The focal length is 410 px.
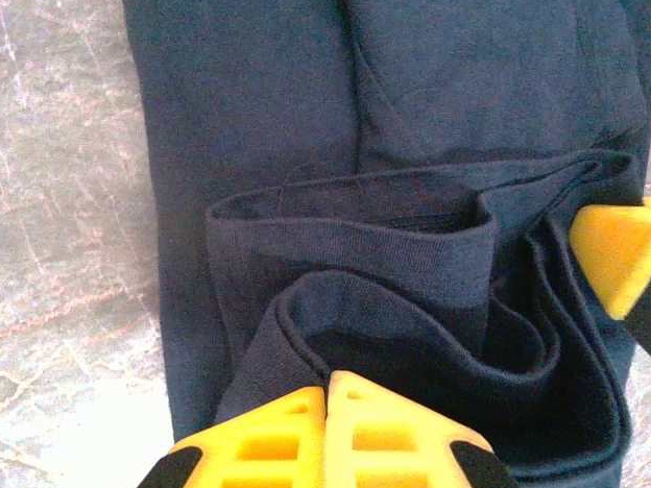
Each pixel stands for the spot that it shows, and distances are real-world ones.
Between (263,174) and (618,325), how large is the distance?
5.49 inches

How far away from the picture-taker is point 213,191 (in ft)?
0.415

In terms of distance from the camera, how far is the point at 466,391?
11.8cm

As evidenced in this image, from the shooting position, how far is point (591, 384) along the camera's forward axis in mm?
122

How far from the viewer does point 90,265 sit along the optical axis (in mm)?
123

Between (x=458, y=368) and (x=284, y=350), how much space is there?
51 mm

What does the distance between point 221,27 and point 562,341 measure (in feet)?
0.480

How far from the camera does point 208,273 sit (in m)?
0.128

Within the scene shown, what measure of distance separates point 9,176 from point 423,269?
11.9 cm

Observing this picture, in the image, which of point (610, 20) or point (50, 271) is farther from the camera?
point (610, 20)

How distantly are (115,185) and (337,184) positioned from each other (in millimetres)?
68

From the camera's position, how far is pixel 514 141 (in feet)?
0.476

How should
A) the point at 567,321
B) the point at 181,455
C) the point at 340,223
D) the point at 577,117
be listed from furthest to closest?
the point at 577,117 → the point at 567,321 → the point at 340,223 → the point at 181,455

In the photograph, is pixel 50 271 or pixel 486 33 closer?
pixel 50 271

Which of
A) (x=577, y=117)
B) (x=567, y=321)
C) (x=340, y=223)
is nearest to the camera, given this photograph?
(x=340, y=223)

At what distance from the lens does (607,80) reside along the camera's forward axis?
0.161 metres

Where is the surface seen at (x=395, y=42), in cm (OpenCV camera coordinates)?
(2.2, -6.4, 13.1)

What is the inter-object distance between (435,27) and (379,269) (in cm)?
8.3

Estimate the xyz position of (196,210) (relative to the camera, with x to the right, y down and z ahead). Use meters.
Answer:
(-0.040, -0.010, 0.126)

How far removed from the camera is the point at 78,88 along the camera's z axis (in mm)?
118

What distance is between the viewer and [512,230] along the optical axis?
14.5cm

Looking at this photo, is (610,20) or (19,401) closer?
(19,401)

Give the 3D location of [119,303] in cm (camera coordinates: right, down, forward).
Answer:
(-6.4, 1.9, 12.6)
